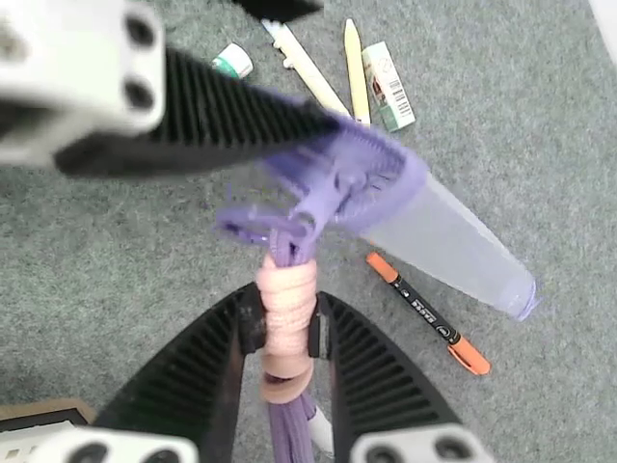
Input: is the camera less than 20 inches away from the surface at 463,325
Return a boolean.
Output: true
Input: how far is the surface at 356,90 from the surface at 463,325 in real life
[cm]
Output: ~20.1 centimetres
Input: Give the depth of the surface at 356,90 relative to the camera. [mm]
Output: ~307 millimetres
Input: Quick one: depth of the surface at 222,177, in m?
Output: ~0.284 metres
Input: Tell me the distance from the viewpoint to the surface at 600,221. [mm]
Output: ~397 millimetres
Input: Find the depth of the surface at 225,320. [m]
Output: ~0.108 metres
